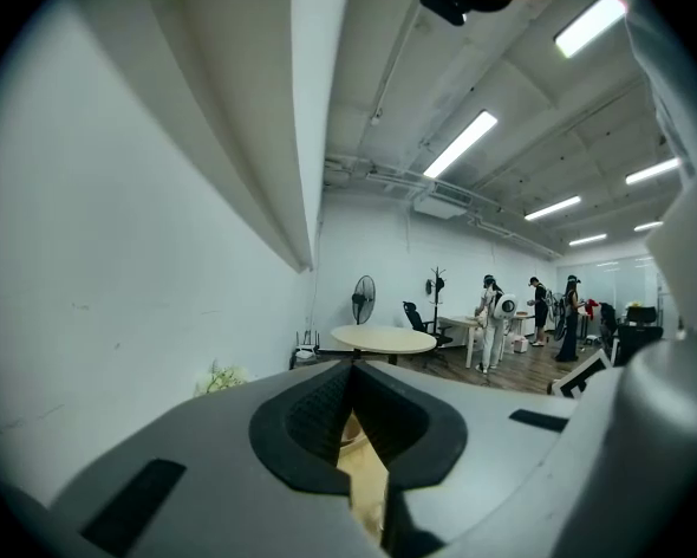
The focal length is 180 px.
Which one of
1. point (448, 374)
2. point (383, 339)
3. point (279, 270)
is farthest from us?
point (448, 374)

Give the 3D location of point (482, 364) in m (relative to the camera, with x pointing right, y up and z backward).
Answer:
(2.165, -1.390, -2.339)

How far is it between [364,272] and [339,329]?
62.10 inches

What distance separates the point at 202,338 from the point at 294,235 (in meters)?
0.896

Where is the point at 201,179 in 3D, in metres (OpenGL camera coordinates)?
(-0.276, 0.187, -0.250)

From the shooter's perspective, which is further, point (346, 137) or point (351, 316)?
point (351, 316)

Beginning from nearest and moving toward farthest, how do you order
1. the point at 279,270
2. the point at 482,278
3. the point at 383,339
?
the point at 279,270, the point at 383,339, the point at 482,278

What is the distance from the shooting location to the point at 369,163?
248.0 centimetres

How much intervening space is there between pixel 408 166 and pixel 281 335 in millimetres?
2874

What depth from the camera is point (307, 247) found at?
55.61 inches

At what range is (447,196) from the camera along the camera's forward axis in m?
2.716

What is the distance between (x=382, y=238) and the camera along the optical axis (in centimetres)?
332.3

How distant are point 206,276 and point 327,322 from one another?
2.771 m

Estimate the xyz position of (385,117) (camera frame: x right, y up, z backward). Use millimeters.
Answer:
(453, 1936, -1680)

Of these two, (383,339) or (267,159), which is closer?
(267,159)

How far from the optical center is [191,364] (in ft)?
0.895

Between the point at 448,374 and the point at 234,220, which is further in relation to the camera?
the point at 448,374

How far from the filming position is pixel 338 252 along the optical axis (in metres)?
3.148

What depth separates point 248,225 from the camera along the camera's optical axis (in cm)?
52.8

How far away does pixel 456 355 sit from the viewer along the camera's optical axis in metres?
3.056

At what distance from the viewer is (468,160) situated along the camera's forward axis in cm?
231.1

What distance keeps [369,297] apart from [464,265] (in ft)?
7.986

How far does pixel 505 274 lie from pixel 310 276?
486.7 centimetres
